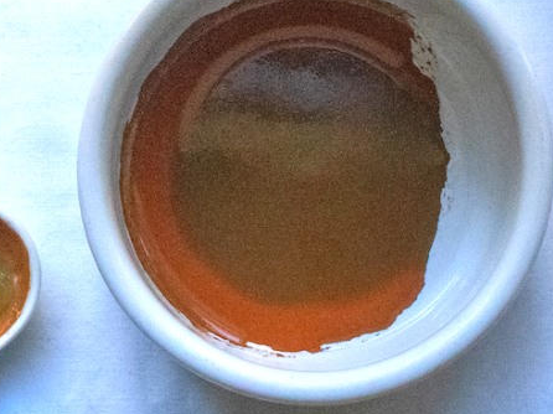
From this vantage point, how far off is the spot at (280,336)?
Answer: 15.5 inches
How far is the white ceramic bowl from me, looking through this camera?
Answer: 15.4 inches
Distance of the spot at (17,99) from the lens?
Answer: 15.8 inches
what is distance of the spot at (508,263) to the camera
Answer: 14.5 inches
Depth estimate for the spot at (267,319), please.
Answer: 15.5 inches
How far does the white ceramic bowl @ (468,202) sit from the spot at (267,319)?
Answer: 2.0 inches
